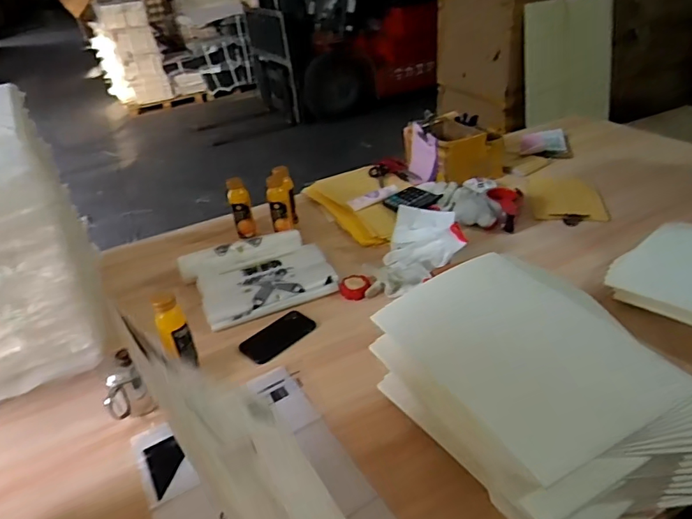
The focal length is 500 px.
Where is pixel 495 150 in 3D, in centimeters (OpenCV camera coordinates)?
(41.3, -30.1, 137.3)

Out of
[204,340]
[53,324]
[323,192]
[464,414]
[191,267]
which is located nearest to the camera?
[464,414]

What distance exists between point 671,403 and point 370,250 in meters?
0.705

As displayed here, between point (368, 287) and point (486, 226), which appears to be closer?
point (368, 287)

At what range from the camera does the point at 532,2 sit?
2.361 metres

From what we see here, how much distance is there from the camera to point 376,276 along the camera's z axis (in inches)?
41.37

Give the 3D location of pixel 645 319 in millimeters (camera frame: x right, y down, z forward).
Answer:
(600, 121, 991)

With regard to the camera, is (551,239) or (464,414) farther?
(551,239)

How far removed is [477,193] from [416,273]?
380 millimetres

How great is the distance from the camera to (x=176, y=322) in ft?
2.789

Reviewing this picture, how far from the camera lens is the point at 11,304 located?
0.820 meters

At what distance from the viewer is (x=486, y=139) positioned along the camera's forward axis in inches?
52.86

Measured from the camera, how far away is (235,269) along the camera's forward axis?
1.127m

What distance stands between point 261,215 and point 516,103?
190.3cm

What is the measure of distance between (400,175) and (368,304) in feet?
1.724

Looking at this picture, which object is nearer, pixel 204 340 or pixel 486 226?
pixel 204 340

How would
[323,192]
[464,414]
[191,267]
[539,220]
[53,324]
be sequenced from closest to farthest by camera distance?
1. [464,414]
2. [53,324]
3. [191,267]
4. [539,220]
5. [323,192]

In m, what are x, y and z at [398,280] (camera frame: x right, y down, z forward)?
(0.111, 0.044, 1.049)

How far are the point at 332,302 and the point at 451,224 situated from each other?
0.310 m

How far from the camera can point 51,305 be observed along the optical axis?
2.766ft

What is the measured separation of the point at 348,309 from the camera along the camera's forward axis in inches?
41.61

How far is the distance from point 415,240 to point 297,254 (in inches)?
10.62

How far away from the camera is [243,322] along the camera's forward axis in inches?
39.54
